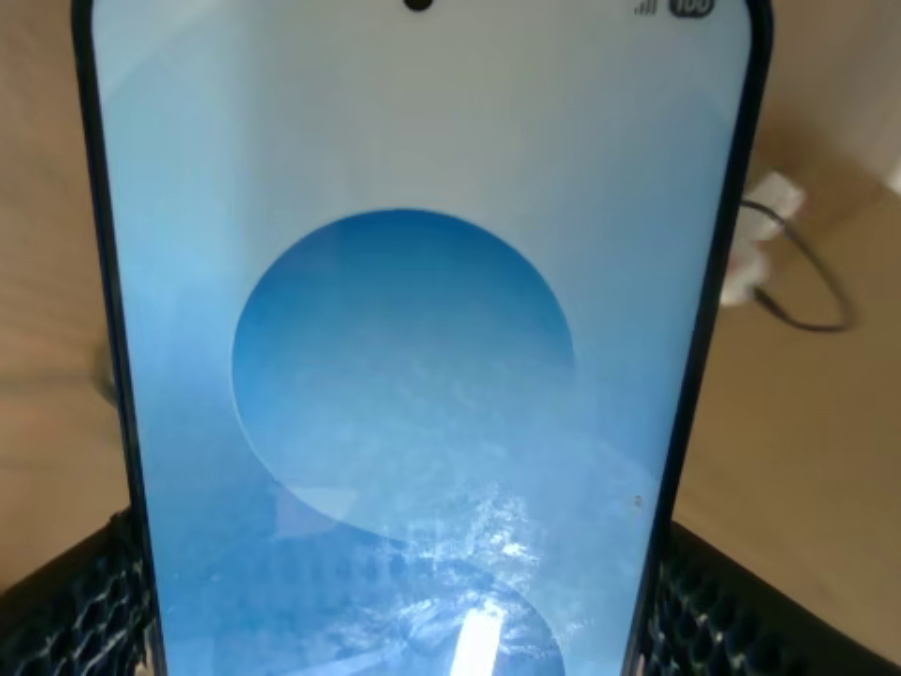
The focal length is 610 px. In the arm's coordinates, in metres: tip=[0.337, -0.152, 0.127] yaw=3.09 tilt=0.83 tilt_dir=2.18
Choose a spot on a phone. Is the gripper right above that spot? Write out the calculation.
Phone: pixel (421, 181)
Going straight down, the gripper lands at: (393, 554)
Offset right in the picture ≈ 0.022 m
Offset up in the picture ≈ 0.047 m
Picture right, in the arm's axes = (cos(yaw), sin(yaw)) = (cos(3.09), sin(3.09)) = (-0.999, 0.052)
Picture up, in the arm's axes = (-sin(yaw), cos(yaw)) = (-0.052, -0.999)
Move = offset right · picture right + offset up · picture up = 0.022 · (-0.999, 0.052) + 0.047 · (-0.052, -0.999) = (-0.024, -0.046) m
New position = tip + move = (0.337, -0.152) + (-0.024, -0.046) = (0.313, -0.198) m
Distance to move = √((-0.024)² + (-0.046)²) = 0.052 m
Lined up (within 0.02 m)? 0.052 ≥ 0.02, so no
